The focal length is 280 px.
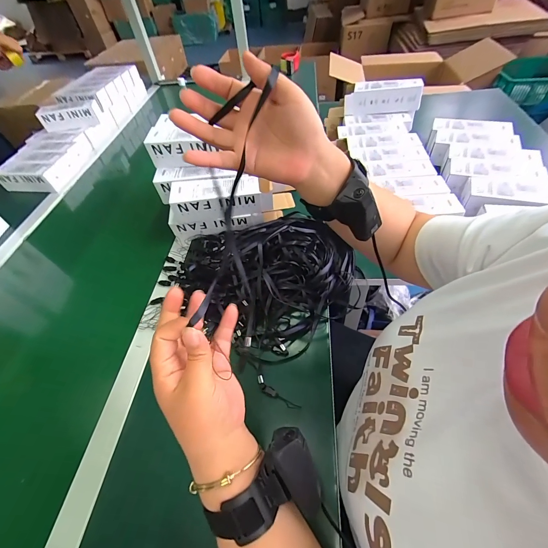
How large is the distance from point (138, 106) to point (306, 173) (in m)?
1.337

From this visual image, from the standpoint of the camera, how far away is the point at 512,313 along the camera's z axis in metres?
0.205

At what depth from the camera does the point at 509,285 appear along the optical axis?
0.217m

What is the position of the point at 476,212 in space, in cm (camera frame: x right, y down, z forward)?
(40.7, -12.3, 55.5)

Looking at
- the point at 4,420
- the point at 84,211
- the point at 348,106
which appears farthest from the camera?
the point at 84,211

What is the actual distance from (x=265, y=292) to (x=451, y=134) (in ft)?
2.107

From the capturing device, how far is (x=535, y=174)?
0.564 metres

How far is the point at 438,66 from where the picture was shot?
4.359 feet

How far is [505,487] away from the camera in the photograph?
0.156 meters

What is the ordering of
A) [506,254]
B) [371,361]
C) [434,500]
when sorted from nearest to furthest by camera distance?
[434,500]
[506,254]
[371,361]

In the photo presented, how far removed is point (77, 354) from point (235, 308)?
55.5 centimetres

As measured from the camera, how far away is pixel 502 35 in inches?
66.61

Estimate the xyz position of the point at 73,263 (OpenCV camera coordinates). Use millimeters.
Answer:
(-703, -37, 968)

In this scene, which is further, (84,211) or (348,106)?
(84,211)

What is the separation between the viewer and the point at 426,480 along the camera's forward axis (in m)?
0.187

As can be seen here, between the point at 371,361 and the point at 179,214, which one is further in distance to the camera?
the point at 179,214

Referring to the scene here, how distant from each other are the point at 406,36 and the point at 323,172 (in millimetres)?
2298

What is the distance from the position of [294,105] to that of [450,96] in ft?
3.447

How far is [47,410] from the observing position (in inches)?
22.16

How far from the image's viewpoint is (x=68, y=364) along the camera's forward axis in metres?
0.615

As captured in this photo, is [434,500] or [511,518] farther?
[434,500]

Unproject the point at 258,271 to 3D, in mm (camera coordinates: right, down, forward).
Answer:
(-26, -5, 472)

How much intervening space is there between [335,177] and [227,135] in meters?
0.118
